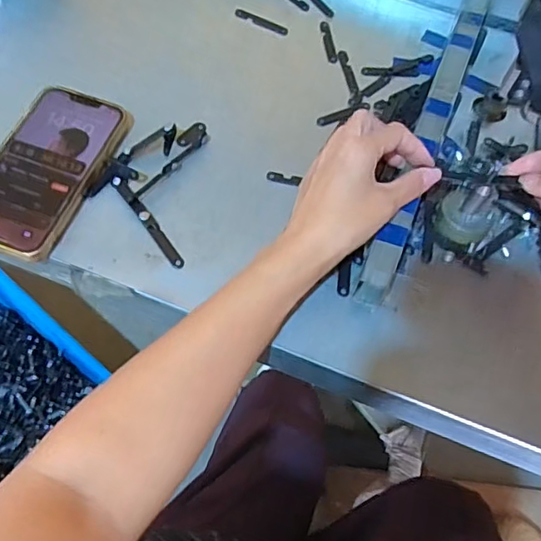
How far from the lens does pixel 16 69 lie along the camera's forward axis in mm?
470

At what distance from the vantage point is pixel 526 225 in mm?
439

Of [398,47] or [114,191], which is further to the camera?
[398,47]

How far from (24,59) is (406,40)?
0.341 m

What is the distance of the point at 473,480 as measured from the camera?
1.138 meters

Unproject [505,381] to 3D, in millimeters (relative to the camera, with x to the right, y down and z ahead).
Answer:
(154, 73, 372)

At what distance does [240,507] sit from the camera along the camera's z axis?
0.536m

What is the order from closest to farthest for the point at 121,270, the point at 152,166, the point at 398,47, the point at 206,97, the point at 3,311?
1. the point at 121,270
2. the point at 152,166
3. the point at 206,97
4. the point at 398,47
5. the point at 3,311

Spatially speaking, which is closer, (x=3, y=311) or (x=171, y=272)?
(x=171, y=272)

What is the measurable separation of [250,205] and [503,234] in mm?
192

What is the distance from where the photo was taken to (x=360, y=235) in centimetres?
36.6

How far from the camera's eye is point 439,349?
0.380 metres

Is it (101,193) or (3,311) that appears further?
(3,311)

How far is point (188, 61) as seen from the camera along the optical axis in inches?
19.54

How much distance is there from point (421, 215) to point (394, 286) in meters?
0.066

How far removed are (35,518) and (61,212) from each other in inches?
8.79

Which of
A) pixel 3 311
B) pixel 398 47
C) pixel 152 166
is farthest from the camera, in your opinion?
pixel 3 311

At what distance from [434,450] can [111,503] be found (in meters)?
1.028

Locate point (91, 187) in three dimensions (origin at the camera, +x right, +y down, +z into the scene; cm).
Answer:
(-13.0, -6.0, 40.8)

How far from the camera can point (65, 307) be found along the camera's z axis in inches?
44.03

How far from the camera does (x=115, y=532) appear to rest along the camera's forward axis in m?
0.267

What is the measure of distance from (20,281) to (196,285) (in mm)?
894

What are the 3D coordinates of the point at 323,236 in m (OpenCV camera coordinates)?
(0.033, -0.021, 0.357)
